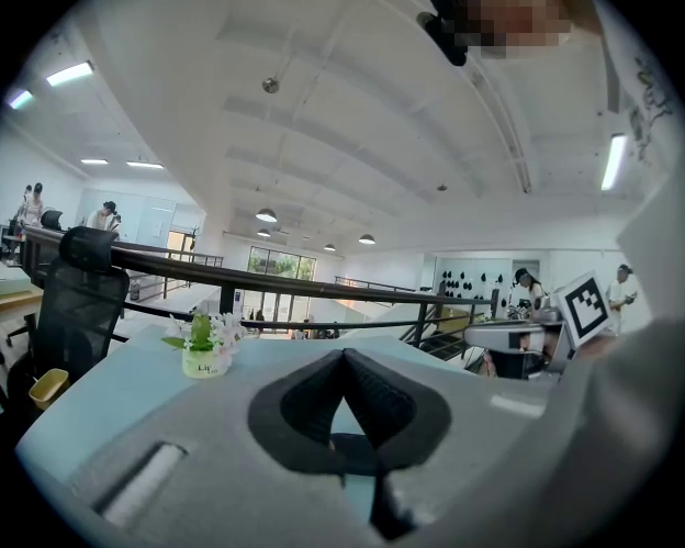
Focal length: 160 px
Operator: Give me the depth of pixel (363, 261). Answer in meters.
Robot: 6.87
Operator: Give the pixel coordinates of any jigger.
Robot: Jigger not visible.
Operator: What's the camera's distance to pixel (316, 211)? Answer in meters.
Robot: 6.00
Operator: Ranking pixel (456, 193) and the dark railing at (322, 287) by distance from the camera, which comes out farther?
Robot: pixel (456, 193)
